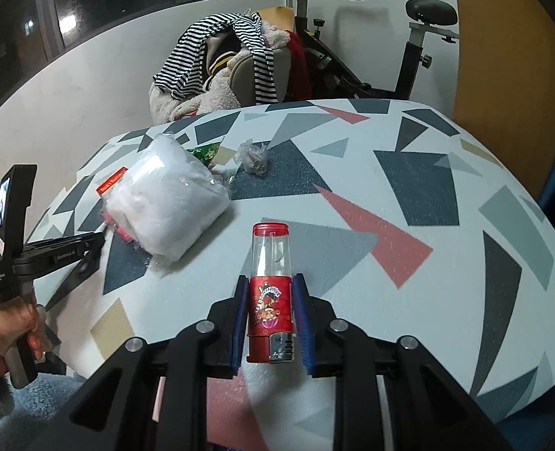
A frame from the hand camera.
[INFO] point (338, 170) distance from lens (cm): 26.5
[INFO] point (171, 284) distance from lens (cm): 18.8
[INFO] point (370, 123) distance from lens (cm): 35.2
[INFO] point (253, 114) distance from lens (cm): 46.2
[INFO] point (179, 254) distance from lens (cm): 19.8
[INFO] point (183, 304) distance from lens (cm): 17.3
